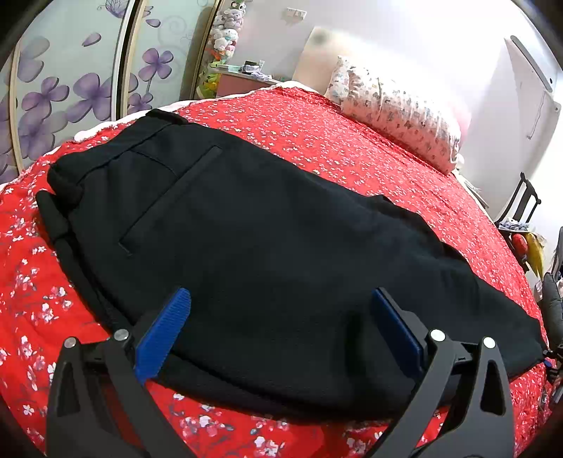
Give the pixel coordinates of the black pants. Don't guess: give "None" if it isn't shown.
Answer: x=267, y=247
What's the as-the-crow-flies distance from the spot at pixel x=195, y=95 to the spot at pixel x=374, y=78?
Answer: 146.8 centimetres.
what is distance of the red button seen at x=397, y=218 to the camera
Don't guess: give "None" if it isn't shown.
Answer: None
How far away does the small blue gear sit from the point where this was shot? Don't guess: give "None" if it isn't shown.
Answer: None
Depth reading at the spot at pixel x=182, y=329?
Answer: 9.0 centimetres.
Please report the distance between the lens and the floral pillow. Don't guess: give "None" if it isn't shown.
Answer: 81.6 centimetres.
